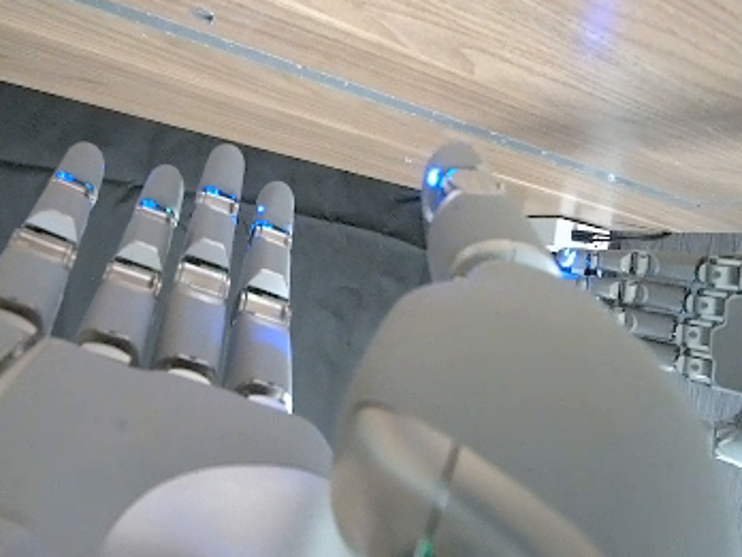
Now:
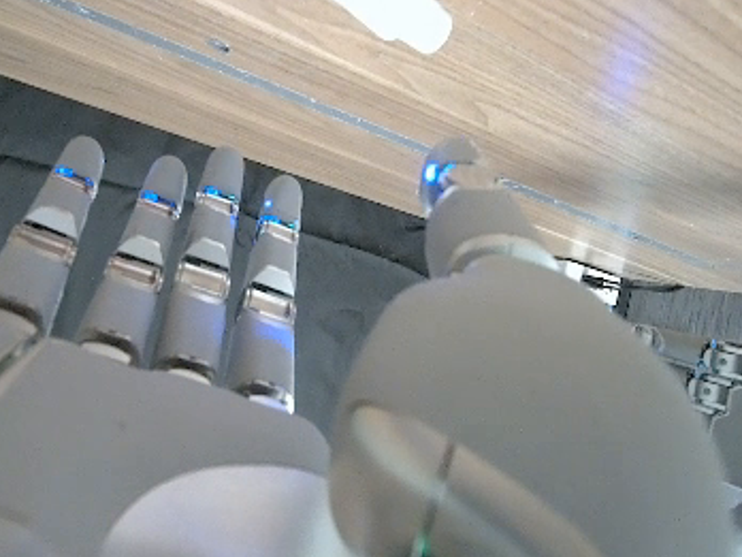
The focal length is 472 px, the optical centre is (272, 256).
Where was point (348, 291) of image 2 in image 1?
[344, 268]
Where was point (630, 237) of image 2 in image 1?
[616, 184]
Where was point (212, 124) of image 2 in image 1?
[198, 107]
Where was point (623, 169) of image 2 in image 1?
[608, 107]
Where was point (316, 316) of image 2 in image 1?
[314, 297]
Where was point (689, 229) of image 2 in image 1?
[674, 166]
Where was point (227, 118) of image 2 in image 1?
[213, 97]
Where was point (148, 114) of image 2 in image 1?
[133, 102]
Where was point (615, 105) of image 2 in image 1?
[597, 35]
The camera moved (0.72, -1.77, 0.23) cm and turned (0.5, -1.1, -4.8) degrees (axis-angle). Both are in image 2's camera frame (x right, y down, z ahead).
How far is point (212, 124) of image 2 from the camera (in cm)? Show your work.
In image 1: (198, 107)
Lens distortion: small, but non-square pixels can throw off triangulation
Depth by eye ≈ 47.0 cm
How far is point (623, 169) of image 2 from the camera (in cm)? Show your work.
In image 1: (608, 107)
Lens distortion: small, but non-square pixels can throw off triangulation
Depth by eye ≈ 31.8 cm
